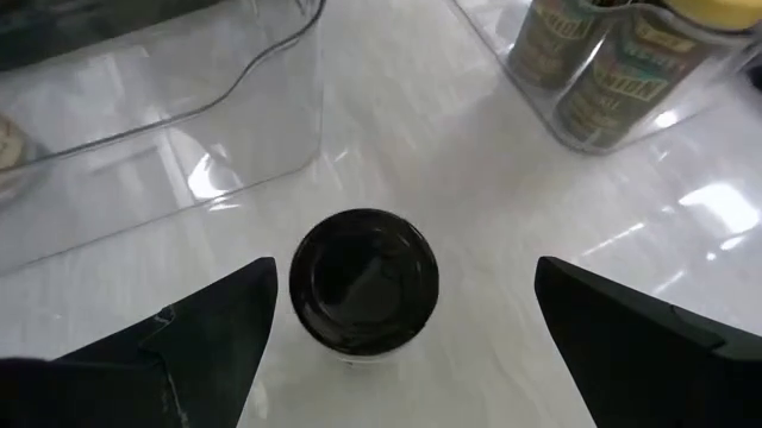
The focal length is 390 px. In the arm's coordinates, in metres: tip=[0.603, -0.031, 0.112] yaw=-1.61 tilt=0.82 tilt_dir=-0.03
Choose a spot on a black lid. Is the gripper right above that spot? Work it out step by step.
Black lid: pixel (363, 285)
Going straight down, the gripper lands at: (414, 285)
Offset right in the image ≈ -0.015 m
Offset up in the image ≈ -0.001 m
Image right, in the arm's axes = (cos(yaw), sin(yaw)) = (cos(-1.61), sin(-1.61)) = (-0.039, -0.999)
Image up, in the arm's axes = (-sin(yaw), cos(yaw)) = (0.999, -0.039)
Move = offset right × image right + offset up × image up = -0.015 × (-0.039, -0.999) + (-0.001) × (0.999, -0.039) = (0.000, 0.015) m
Goal = tip + move = (0.603, -0.031) + (0.000, 0.015) = (0.603, -0.016) m
Length of the move = √(0.000² + 0.015²) = 0.015 m
Lined up (within 0.02 m)? 0.015 < 0.02, so yes
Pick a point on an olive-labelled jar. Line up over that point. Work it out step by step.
Olive-labelled jar: pixel (560, 35)
Going straight down, the gripper lands at: (414, 285)
Offset right in the image ≈ 0.096 m
Offset up in the image ≈ 0.165 m
Image right, in the arm's axes = (cos(yaw), sin(yaw)) = (cos(-1.61), sin(-1.61)) = (-0.039, -0.999)
Image up, in the arm's axes = (-sin(yaw), cos(yaw)) = (0.999, -0.039)
Move = offset right × image right + offset up × image up = 0.096 × (-0.039, -0.999) + 0.165 × (0.999, -0.039) = (0.161, -0.102) m
Goal = tip + move = (0.603, -0.031) + (0.161, -0.102) = (0.764, -0.133) m
Length of the move = √(0.161² + (-0.102)²) = 0.191 m
Already lined up (within 0.02 m)? 0.191 ≥ 0.02, so no
